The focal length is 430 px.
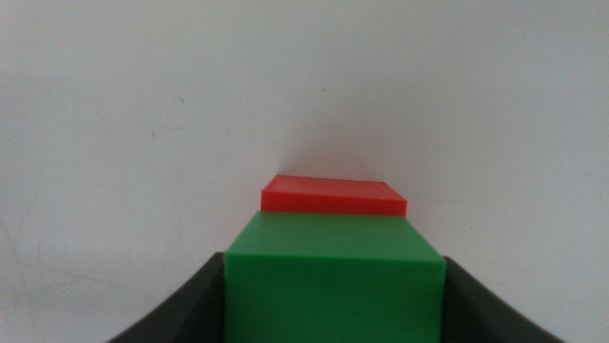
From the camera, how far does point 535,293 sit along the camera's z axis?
0.198 metres

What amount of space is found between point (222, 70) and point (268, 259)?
0.108 m

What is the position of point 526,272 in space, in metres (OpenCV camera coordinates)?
(0.101, 0.046, 0.197)

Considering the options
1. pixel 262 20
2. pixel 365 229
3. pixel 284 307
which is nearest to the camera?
pixel 284 307

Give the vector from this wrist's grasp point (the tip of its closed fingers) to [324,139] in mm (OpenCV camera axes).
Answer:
(2, -45, 72)

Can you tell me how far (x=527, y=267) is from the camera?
19.7 centimetres

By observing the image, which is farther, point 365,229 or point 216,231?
point 216,231

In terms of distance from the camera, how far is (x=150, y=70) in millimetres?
186

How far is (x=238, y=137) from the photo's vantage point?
0.190 metres

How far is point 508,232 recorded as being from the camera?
0.195 m

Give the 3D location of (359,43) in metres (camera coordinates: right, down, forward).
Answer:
(0.024, -0.055, 0.185)

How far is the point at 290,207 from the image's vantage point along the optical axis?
0.530 ft

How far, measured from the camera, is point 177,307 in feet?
0.283

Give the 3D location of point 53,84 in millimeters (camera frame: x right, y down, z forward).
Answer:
(-109, -37, 187)

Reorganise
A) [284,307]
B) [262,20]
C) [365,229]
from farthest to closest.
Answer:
[262,20] → [365,229] → [284,307]

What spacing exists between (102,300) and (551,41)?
23.2cm

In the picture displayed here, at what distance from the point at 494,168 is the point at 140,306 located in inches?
6.82

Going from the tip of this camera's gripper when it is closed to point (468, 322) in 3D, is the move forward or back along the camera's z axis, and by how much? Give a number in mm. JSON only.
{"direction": "back", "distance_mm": 30}

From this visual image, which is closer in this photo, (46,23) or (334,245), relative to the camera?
(334,245)

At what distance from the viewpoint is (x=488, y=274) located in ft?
0.649

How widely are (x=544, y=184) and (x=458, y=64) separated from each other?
6.6cm

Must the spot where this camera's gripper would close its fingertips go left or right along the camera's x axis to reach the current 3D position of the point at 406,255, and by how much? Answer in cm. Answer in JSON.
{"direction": "right", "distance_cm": 2.0}

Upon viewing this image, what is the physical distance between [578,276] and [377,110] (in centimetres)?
11.9

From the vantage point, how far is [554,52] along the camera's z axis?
0.187 meters

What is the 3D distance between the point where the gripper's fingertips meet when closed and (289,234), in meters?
0.019

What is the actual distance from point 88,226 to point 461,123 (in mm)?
174

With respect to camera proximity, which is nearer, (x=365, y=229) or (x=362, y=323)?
(x=362, y=323)
